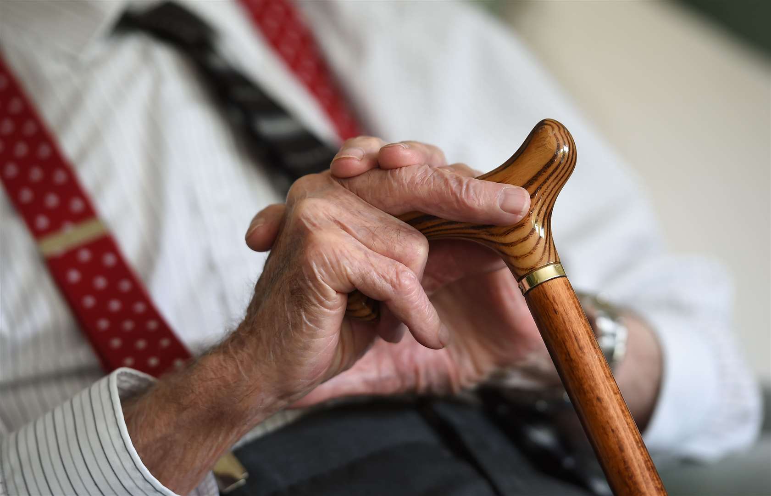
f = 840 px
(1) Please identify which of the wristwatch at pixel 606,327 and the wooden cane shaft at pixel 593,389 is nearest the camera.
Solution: wooden cane shaft
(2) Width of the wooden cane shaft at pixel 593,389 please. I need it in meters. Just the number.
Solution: 0.019
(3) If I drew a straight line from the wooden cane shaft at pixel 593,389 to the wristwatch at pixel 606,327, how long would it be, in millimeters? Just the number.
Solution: 196
